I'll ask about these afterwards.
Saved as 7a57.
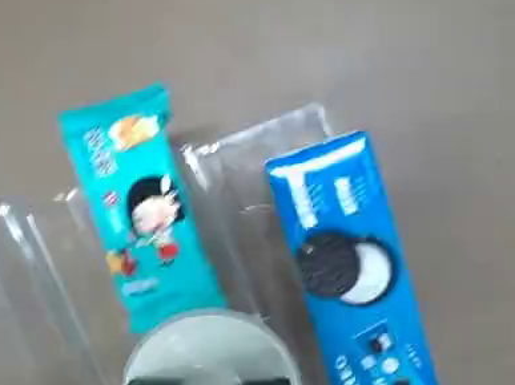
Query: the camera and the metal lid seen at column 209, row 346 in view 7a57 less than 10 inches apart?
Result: Yes
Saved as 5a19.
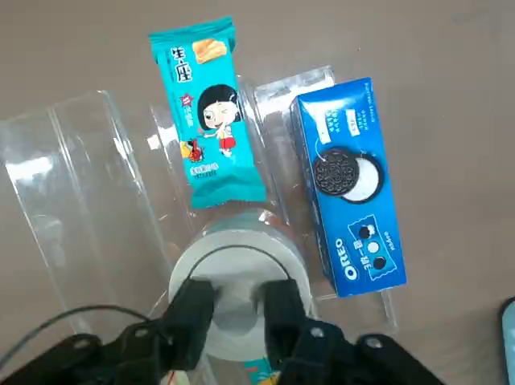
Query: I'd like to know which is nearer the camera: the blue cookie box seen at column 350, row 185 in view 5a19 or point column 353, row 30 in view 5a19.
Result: blue cookie box seen at column 350, row 185 in view 5a19
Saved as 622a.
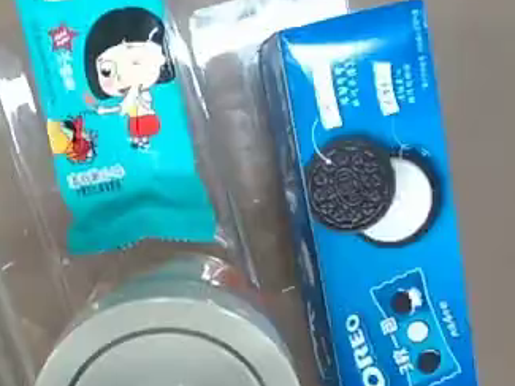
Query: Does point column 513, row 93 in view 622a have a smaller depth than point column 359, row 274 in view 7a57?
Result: No
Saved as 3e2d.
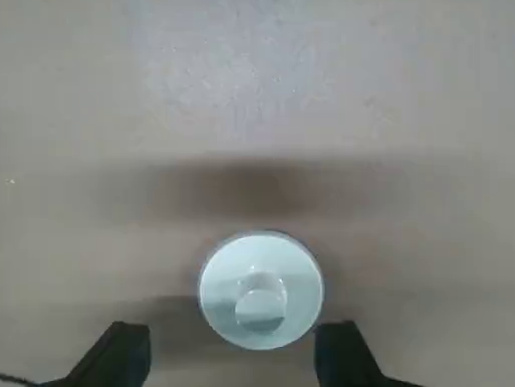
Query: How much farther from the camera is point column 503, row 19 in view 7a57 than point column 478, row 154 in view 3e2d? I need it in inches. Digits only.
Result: 7.4
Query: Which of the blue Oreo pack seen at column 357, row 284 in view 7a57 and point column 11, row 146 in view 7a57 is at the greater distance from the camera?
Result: point column 11, row 146 in view 7a57
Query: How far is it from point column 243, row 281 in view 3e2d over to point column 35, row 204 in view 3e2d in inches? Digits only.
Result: 4.3
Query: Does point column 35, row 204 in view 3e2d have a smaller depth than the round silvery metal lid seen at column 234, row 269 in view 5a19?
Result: No
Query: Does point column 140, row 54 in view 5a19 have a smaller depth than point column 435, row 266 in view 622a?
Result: No
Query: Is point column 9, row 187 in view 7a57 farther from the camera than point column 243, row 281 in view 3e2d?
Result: Yes
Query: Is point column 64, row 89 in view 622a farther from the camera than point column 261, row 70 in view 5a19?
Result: No
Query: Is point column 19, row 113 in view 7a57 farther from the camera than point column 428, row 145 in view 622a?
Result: Yes
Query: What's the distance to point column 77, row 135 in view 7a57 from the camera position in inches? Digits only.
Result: 10.1
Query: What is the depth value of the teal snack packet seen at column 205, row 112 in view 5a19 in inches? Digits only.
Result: 8.0
